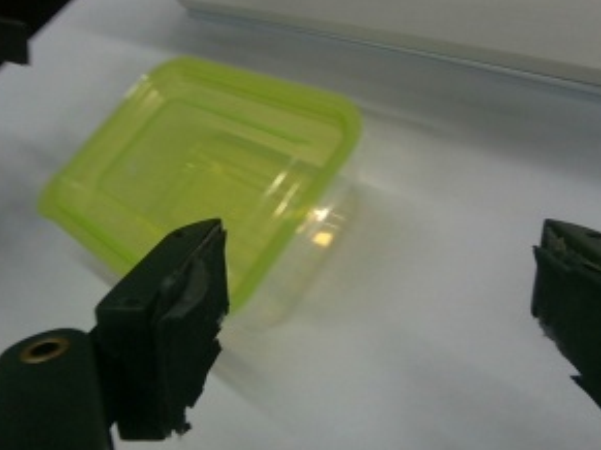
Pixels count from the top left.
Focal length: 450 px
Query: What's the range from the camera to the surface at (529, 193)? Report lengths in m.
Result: The surface at (529, 193) sits about 0.186 m away.
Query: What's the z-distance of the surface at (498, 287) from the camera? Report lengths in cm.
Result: Looks like 17.3 cm.
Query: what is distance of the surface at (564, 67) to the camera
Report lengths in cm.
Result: Somewhere near 19.5 cm.
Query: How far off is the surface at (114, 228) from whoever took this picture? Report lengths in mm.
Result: It's 225 mm away.
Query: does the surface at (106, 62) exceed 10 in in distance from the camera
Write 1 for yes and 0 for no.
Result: 1
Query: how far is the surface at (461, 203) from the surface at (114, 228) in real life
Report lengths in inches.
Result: About 6.5 in apart.
